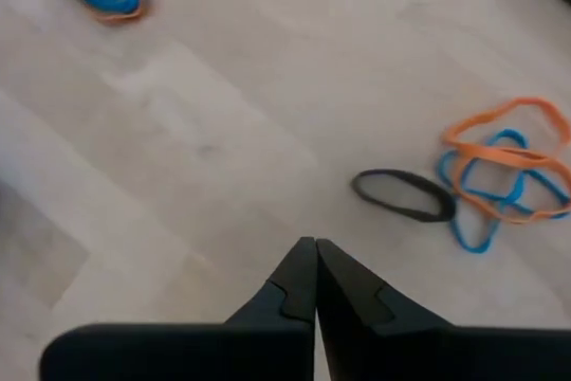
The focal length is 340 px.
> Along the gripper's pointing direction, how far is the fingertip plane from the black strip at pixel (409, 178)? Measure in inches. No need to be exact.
4 inches along the approach axis.
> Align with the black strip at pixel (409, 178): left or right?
My answer: right.
